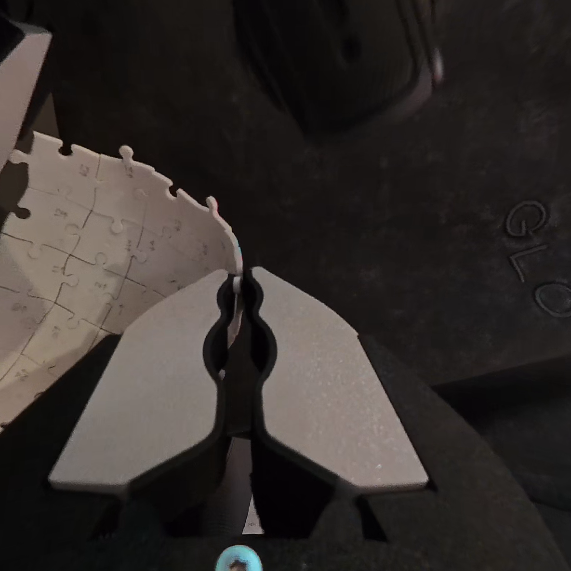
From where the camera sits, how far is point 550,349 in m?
0.255

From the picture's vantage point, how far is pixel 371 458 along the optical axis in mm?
68

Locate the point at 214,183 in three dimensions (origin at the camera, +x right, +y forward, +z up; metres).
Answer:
(-0.048, 0.252, 0.066)

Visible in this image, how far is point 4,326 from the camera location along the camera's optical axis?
15.8 centimetres

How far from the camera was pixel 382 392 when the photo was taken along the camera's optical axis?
81 millimetres

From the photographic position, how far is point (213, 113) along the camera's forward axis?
24.2 cm

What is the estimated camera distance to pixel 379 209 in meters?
0.248

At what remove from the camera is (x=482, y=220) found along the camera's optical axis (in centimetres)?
24.4

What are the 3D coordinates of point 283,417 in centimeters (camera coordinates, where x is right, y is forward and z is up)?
(-0.1, 7.4, -2.5)

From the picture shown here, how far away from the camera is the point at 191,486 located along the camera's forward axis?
0.067 meters

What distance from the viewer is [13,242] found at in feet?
0.535

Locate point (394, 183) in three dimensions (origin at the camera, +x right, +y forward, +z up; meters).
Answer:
(0.063, 0.243, 0.060)
